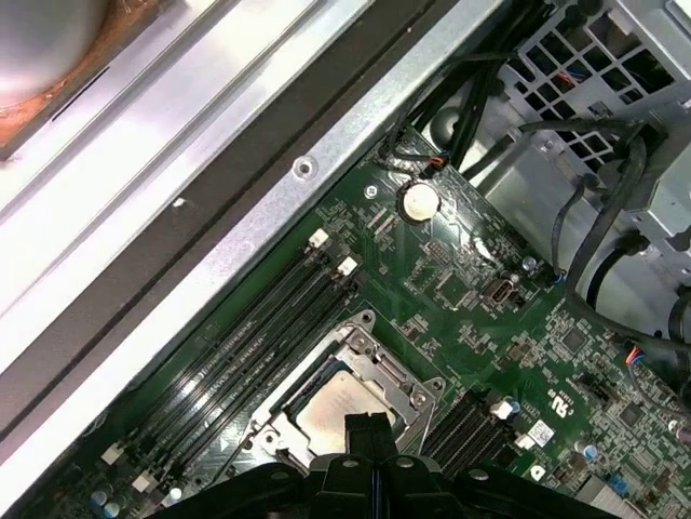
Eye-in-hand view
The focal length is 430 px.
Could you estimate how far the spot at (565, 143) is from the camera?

About 25.6 centimeters

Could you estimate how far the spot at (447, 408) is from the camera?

About 24.2 centimeters

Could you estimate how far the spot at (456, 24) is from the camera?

About 8.9 centimeters

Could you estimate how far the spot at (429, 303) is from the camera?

About 24.2 centimeters

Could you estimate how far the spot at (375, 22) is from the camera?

About 8.6 centimeters

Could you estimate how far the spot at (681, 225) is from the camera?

About 16.8 centimeters

